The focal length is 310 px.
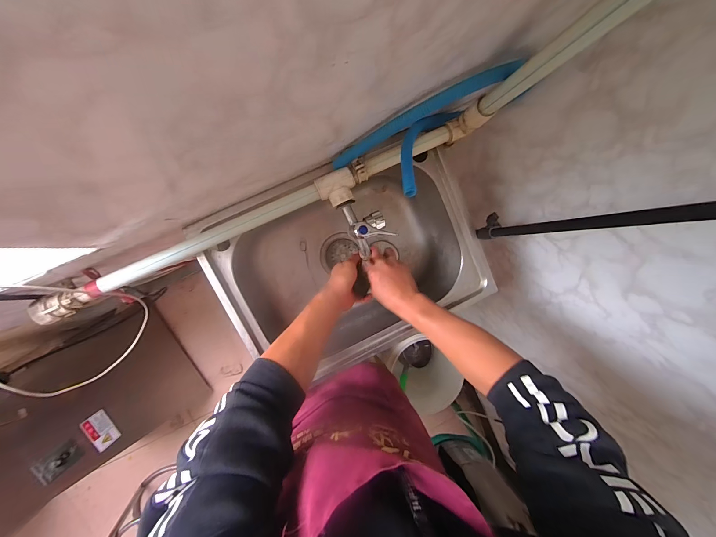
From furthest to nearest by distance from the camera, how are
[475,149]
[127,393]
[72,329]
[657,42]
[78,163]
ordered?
[72,329] > [127,393] > [475,149] > [657,42] > [78,163]

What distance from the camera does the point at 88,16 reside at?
11.7 centimetres

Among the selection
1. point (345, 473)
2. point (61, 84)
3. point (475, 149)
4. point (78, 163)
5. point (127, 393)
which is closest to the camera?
point (61, 84)

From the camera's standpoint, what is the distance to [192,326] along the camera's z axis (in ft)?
4.480

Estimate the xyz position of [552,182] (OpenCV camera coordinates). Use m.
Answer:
(0.333, -0.148, 0.524)

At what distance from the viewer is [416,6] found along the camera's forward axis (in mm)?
204

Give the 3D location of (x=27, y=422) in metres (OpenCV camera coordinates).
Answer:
(-0.816, 0.378, 0.755)

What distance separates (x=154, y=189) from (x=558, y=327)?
76.1 centimetres

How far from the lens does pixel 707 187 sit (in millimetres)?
332

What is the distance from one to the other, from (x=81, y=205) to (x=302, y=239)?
0.437 meters

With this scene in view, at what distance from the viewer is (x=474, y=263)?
600 millimetres

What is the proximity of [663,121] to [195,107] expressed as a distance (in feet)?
1.556

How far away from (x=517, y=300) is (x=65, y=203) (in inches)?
33.04

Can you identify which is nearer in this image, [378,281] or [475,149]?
[378,281]

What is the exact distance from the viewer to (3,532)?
2.152ft

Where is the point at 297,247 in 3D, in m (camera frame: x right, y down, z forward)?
(-0.136, -0.048, 0.692)

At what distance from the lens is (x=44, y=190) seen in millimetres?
223

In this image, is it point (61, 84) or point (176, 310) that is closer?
point (61, 84)

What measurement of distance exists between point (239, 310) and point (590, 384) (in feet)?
2.358

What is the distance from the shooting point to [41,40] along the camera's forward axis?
0.389ft

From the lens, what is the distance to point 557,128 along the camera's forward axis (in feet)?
1.535

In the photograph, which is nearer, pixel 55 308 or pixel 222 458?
pixel 222 458

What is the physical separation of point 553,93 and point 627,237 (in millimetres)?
234
